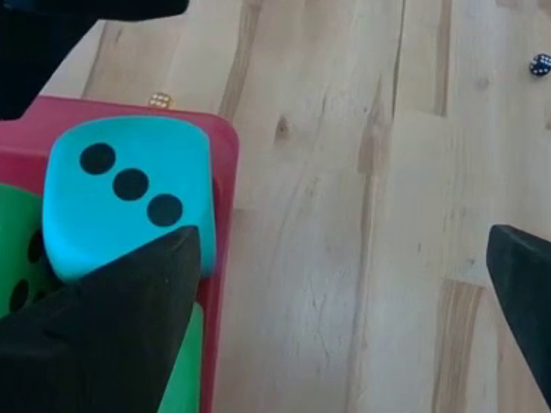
- the die located at (127, 186) L-R distance from jaws: 9.7 centimetres to the left.
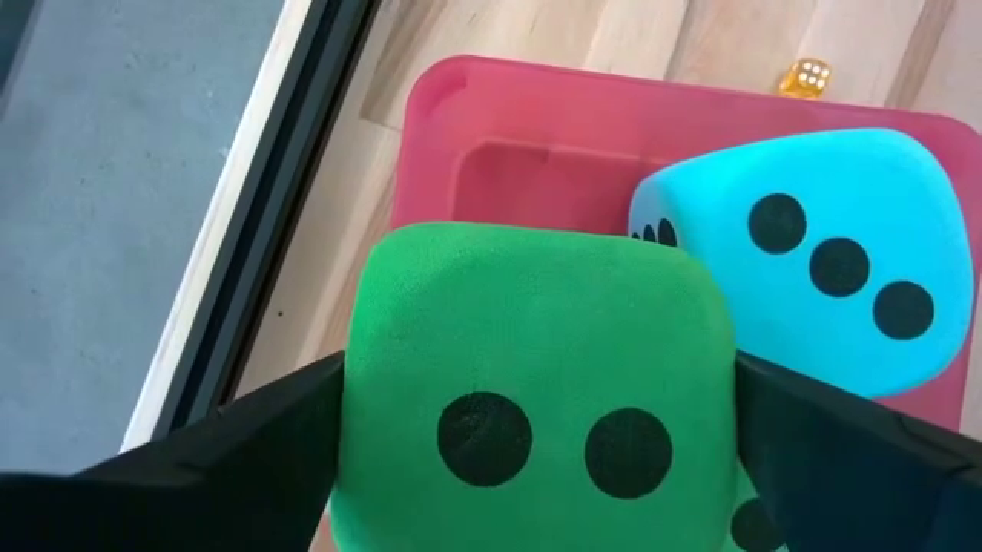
- the die located at (806, 77) L-R distance from jaws: 12.3 centimetres to the right.
